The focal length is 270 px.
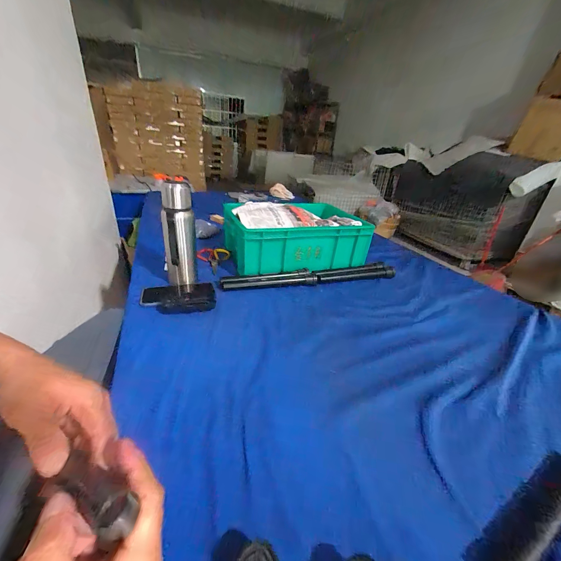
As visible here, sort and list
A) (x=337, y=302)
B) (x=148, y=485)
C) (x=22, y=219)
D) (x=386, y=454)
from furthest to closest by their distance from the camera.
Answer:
(x=22, y=219) → (x=337, y=302) → (x=386, y=454) → (x=148, y=485)

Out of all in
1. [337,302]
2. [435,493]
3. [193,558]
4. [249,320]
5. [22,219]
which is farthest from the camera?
[22,219]

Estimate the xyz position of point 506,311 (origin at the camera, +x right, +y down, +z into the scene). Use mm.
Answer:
(540, 76, 652)

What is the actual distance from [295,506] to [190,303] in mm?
418

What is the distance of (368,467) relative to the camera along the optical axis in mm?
321

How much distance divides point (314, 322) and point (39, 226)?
126.6 cm

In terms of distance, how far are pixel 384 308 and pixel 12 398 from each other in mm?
638

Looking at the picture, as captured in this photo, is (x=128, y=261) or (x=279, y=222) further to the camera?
(x=128, y=261)

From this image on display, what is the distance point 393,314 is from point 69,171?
1512 millimetres

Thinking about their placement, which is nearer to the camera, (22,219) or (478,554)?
(478,554)

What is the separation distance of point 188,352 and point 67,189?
1235mm

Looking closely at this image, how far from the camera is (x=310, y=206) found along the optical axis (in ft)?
3.173

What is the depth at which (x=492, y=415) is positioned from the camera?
0.404 m

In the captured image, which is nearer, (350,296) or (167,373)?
(167,373)

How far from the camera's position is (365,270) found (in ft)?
2.607

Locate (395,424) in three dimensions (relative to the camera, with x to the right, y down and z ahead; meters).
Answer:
(0.163, 0.204, 0.376)

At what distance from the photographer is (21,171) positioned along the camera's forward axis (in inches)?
40.18

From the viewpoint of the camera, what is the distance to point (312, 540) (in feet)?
0.827

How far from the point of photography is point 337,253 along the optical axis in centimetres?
79.1

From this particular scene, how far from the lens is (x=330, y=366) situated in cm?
47.8

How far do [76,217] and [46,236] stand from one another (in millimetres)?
166

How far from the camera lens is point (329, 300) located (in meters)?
0.659

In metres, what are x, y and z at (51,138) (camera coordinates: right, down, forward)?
(-0.953, -0.589, 1.090)
